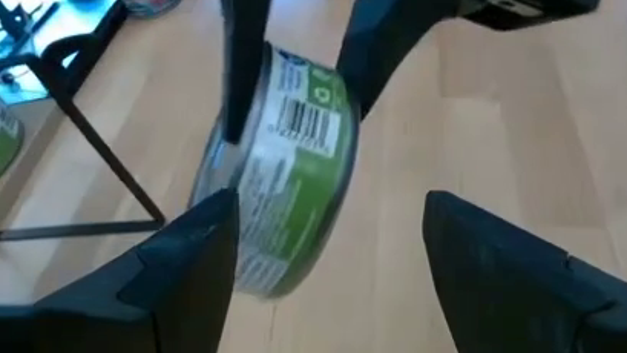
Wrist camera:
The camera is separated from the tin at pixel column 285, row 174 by 14.9cm.
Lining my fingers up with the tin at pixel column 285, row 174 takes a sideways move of 1.0cm to the left.
